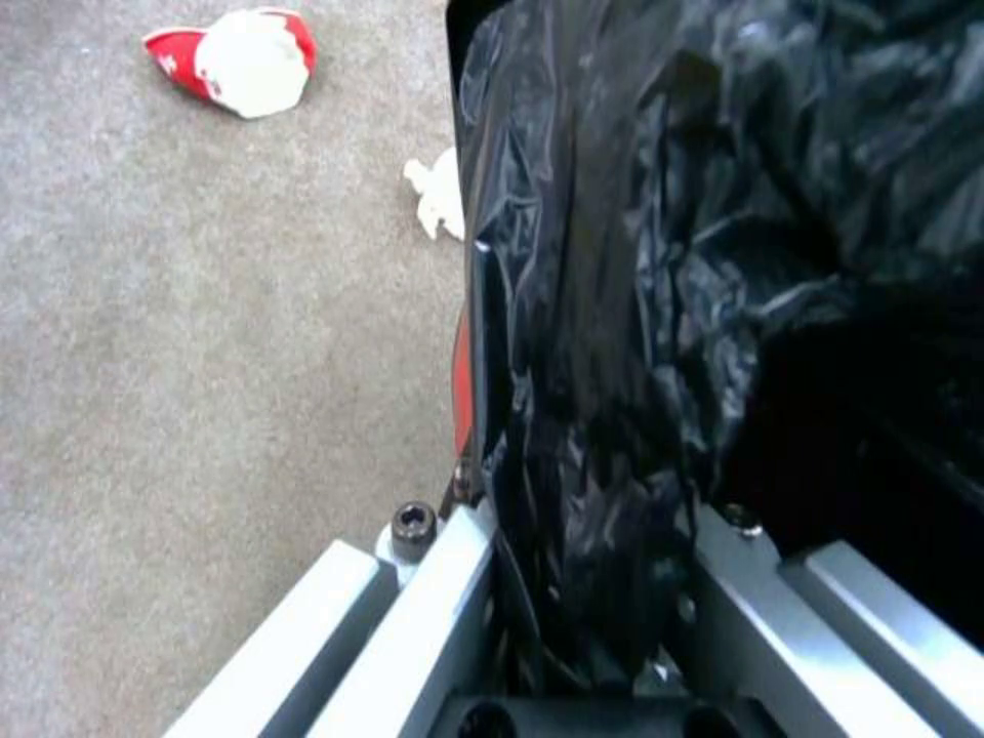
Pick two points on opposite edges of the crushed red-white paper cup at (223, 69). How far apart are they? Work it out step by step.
Real size ≈ 14.3 cm
Edge pixels: (174, 82), (315, 47)
Size in the image = √((315 - 174)² + (82 - 47)²) = 145 px
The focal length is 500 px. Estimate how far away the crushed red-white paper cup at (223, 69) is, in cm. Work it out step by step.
Distance from the camera = focal length × real size / size in the image = 500 × 14.3 / 145 = 49.3 cm
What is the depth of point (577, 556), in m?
0.074
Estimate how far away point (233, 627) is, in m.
0.336
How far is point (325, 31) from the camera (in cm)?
61.6
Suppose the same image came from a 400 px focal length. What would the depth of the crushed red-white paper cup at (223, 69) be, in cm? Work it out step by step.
Distance from the camera = focal length × real size / size in the image = 400 × 14.3 / 145 = 39.4 cm
